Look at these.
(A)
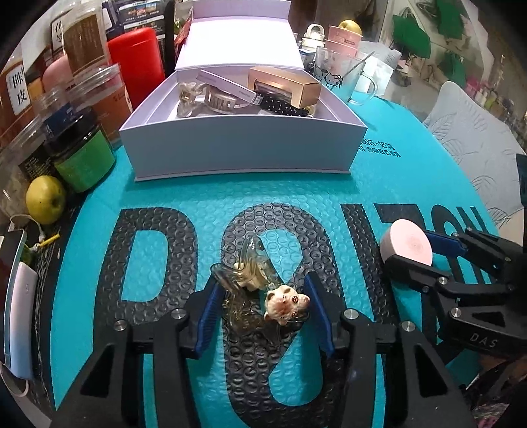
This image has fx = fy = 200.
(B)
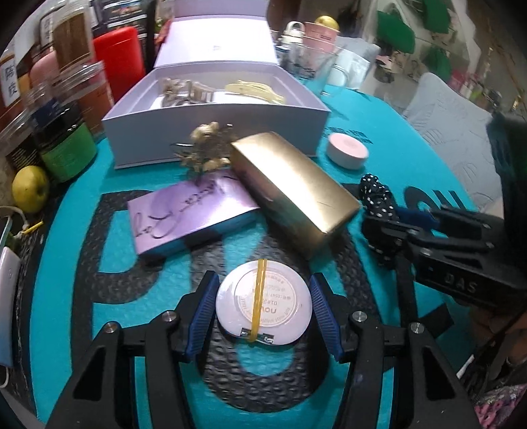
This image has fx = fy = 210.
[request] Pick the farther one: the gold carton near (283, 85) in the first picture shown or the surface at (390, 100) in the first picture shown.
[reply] the surface at (390, 100) in the first picture shown
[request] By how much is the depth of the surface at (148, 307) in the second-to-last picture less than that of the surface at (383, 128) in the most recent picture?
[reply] 22.4 cm
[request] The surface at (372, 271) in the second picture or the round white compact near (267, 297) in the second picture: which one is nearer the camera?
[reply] the round white compact near (267, 297) in the second picture
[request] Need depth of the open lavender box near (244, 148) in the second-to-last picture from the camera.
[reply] 16.2 cm
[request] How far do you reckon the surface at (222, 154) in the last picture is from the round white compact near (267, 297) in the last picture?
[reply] 11.3 cm
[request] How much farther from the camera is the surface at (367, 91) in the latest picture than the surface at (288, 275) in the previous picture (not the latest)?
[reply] 157.5 cm
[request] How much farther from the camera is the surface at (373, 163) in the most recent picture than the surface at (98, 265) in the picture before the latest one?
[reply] 12.1 cm
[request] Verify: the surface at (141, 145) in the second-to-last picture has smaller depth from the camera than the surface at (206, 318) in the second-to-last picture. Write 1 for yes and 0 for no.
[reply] 0
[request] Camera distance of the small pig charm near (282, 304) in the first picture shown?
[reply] 8.7 cm
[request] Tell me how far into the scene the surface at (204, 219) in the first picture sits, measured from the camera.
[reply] 15.1 cm
